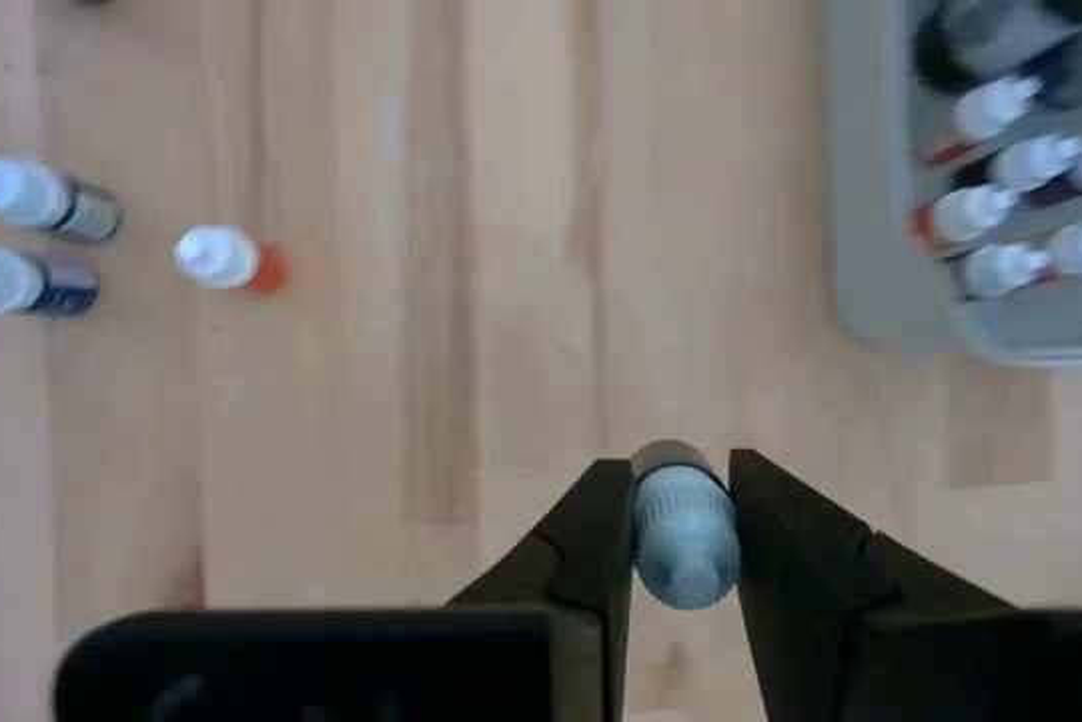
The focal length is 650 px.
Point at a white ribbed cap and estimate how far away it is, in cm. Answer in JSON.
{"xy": [686, 534], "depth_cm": 8.5}
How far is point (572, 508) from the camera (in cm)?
8.2
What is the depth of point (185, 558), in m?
0.221
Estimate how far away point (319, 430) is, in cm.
22.7
